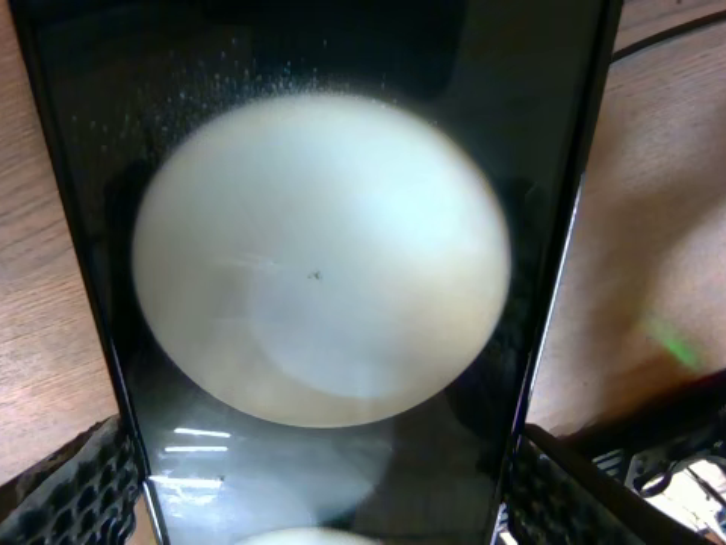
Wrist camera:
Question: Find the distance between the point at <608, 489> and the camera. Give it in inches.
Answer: About 2.8 inches.

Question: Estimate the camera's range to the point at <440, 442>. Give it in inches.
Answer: Maybe 3.5 inches.

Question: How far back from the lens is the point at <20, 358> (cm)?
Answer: About 20.9 centimetres from the camera.

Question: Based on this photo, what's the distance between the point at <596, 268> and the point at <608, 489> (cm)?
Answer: I get 24.7 centimetres.

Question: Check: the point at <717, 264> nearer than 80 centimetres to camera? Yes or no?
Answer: yes

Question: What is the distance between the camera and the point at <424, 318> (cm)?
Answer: The camera is 7.5 centimetres from the point at <424, 318>.

